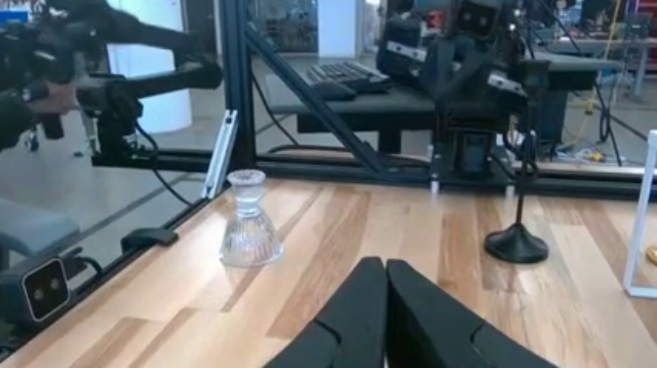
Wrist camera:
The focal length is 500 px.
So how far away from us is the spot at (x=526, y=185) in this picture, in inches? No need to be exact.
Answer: 29 in
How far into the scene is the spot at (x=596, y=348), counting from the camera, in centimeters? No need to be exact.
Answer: 39 cm
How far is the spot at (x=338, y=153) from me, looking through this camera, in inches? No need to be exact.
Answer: 34 in
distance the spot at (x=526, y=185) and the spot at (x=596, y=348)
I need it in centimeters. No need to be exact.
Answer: 37 cm
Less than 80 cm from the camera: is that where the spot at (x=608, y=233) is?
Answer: yes
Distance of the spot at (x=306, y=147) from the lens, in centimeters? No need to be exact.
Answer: 92 cm
